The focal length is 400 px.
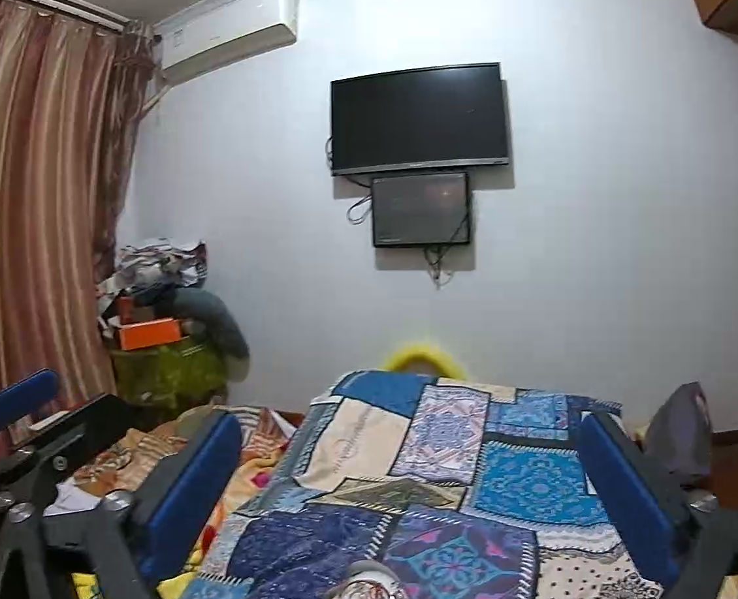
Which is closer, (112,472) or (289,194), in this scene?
(112,472)

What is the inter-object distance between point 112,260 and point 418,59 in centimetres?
195.0

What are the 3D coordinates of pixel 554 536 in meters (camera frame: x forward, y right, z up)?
(0.479, 0.269, -0.357)

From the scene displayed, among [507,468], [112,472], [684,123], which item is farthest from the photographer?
[684,123]

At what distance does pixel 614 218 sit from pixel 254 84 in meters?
1.825

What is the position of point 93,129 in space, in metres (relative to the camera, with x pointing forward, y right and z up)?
(1.727, -1.575, 0.944)

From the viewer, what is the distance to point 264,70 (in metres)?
1.790

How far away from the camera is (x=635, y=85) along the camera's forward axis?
1262 millimetres

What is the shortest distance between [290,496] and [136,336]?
1.297 m

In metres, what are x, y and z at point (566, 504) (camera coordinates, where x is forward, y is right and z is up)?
(0.598, 0.350, -0.375)

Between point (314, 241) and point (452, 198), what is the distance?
0.655m

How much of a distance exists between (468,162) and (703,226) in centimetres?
106.9

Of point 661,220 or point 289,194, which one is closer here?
point 661,220

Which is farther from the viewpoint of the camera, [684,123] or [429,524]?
[684,123]

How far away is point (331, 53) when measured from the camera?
166.8 cm

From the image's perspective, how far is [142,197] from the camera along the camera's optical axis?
6.980 ft

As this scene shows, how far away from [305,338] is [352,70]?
127.7 cm

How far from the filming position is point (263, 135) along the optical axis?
1.830 m

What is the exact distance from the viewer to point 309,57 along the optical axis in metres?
1.704

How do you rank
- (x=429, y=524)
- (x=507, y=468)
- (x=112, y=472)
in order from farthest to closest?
(x=112, y=472) → (x=507, y=468) → (x=429, y=524)

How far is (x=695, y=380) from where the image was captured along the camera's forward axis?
52.46 inches

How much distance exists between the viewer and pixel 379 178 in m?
1.602

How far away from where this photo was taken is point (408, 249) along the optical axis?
1680mm
